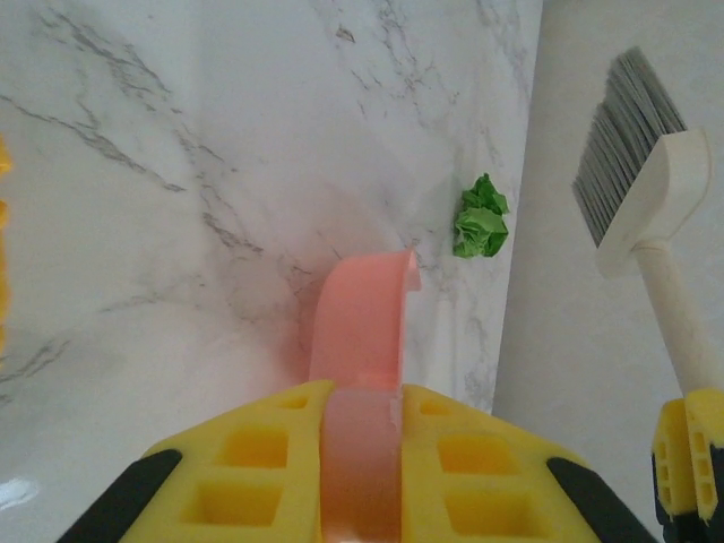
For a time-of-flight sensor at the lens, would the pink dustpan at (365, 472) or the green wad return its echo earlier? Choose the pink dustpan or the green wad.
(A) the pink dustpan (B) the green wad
A
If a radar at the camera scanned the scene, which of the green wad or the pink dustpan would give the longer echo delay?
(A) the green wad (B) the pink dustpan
A
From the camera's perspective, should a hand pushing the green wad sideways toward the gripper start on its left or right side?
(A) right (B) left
A
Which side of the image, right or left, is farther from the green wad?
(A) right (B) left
B
